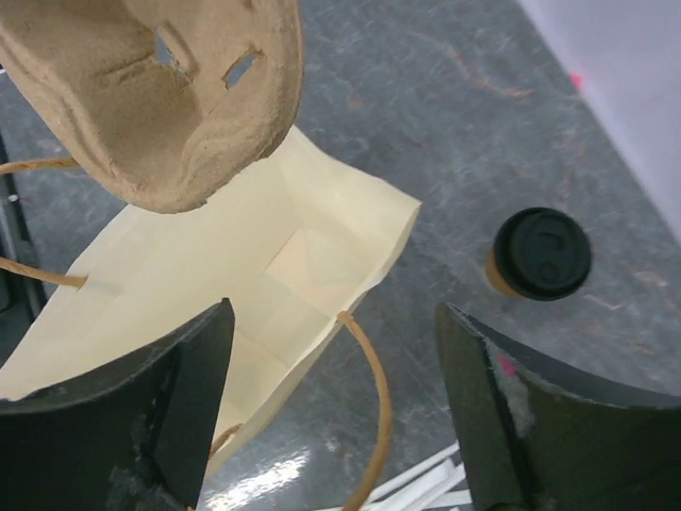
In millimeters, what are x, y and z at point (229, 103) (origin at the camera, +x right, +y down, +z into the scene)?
(-31, -43, 118)

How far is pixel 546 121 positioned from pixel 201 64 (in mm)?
489

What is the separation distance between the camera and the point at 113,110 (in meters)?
0.14

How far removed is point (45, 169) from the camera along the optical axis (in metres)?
0.53

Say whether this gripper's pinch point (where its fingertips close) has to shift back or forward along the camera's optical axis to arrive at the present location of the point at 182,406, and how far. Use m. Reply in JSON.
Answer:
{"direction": "back", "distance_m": 0.047}

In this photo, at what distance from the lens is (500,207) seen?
19.43 inches

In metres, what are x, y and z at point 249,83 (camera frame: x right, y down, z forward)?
(-0.025, -0.048, 0.115)

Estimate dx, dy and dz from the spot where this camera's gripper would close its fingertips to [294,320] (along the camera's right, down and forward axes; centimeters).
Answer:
(-4.8, 5.3, 32.4)

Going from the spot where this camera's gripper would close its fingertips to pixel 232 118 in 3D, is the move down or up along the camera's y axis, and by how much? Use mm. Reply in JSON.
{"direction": "up", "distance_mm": 58}

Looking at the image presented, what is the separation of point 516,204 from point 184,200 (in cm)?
44.7

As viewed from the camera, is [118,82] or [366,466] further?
[366,466]

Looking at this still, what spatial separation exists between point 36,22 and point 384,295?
1.287 ft

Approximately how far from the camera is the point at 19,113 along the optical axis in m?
0.55

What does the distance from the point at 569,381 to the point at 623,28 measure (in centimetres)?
52.9

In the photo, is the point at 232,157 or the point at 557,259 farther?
the point at 557,259

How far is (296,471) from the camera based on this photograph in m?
0.44

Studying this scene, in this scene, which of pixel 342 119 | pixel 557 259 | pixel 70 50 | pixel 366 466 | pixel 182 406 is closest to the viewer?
pixel 182 406

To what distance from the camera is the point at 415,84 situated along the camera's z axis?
0.53m

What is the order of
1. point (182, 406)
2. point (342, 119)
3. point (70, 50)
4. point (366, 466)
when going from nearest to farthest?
point (182, 406) → point (70, 50) → point (366, 466) → point (342, 119)

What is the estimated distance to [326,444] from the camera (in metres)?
0.44

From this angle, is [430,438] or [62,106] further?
[430,438]

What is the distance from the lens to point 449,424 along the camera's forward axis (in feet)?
1.45

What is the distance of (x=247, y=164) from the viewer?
11.8 cm

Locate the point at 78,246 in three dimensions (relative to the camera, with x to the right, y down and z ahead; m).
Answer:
(-0.319, -0.012, 0.505)

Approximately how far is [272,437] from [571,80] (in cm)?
56.4

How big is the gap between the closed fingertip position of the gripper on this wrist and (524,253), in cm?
28.4

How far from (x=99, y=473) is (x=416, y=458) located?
1.398 feet
